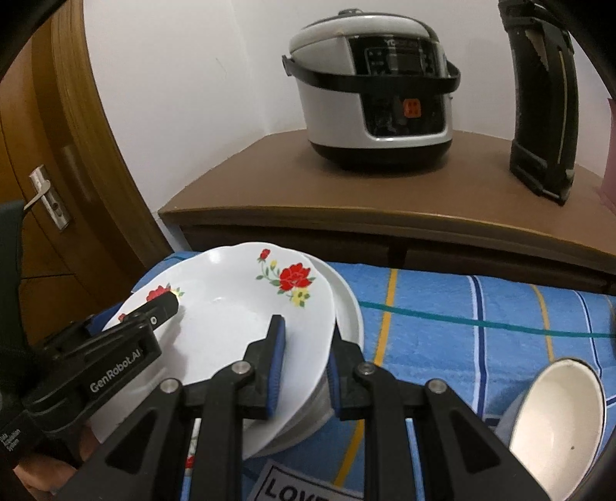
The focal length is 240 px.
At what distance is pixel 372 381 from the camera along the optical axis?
0.229ft

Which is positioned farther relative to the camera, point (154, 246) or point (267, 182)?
point (154, 246)

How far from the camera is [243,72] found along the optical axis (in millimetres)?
441

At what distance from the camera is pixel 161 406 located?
2.11 inches

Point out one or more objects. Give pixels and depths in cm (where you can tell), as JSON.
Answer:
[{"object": "cream bowl", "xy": [558, 424]}, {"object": "brown sideboard", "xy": [347, 200], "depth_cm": 22.7}, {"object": "rice cooker", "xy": [372, 85], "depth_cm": 17.5}, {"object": "pink-patterned plate", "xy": [221, 308], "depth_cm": 17.2}]

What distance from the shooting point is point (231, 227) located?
305 millimetres

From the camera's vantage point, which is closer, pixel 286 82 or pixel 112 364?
pixel 112 364

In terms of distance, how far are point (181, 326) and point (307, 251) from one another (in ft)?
0.537

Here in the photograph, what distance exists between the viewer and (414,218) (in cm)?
19.3

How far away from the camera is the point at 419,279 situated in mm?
192

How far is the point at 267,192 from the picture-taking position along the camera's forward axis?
0.926 feet

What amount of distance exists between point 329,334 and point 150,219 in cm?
36.5

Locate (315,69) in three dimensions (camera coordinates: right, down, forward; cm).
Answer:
(1.5, -20.6, 18.8)

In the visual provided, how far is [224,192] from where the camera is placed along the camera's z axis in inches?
12.58

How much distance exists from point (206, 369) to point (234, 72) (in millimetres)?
611

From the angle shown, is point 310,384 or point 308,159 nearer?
point 310,384

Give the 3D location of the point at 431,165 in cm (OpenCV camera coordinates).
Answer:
(17.1, -12.8, 25.7)

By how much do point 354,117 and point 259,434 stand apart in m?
0.268
